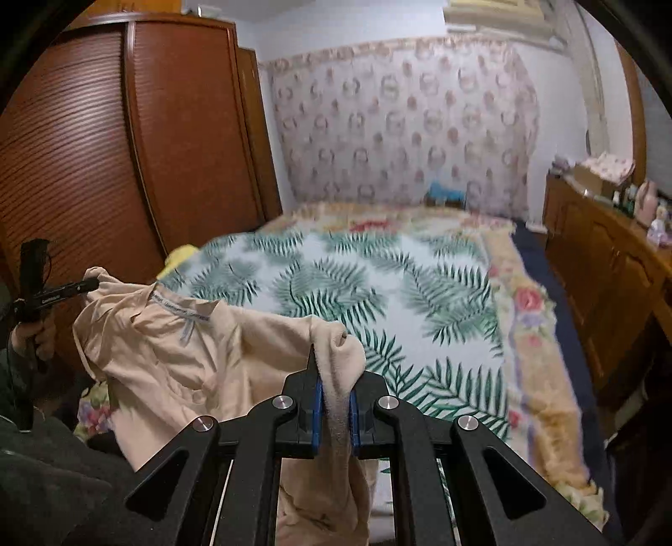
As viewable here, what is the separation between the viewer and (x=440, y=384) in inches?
8.55

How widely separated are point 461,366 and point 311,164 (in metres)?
2.296

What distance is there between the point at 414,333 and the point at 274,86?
8.133 ft

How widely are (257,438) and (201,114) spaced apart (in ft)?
4.632

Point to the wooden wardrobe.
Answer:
(105, 147)

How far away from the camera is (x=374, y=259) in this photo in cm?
42.0

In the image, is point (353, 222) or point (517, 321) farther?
point (353, 222)

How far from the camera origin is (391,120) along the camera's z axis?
1721mm

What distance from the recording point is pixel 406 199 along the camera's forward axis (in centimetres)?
205.4

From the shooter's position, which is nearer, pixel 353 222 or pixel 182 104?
pixel 182 104

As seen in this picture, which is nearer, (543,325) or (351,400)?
(351,400)

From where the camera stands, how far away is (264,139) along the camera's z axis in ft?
6.443

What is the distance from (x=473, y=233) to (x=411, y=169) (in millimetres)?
1007

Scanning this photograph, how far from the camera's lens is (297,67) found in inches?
64.82

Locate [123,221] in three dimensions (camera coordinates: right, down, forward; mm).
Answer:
(-813, -257, 746)

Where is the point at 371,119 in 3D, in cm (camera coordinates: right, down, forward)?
(28.4, -134.0, 176.5)

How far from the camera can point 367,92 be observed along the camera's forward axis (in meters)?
1.641

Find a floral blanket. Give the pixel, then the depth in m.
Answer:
[534, 336], 0.561 m

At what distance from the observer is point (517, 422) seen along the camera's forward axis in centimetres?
38.5
